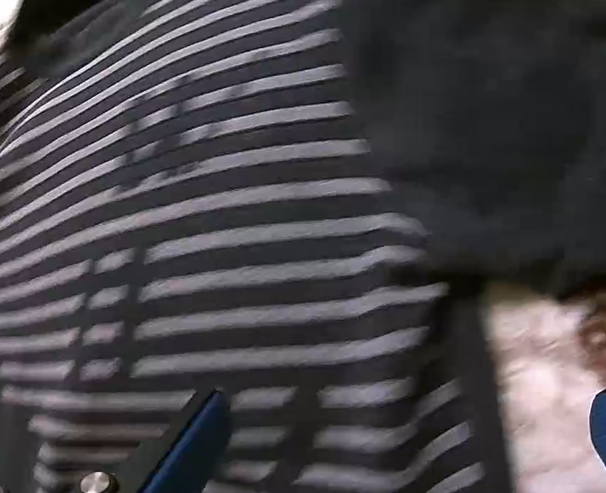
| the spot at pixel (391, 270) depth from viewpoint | 18.4 cm |
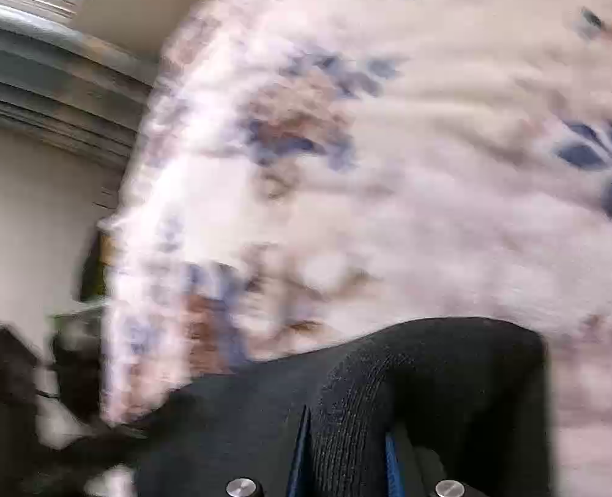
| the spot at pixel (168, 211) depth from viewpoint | 55.0 cm |
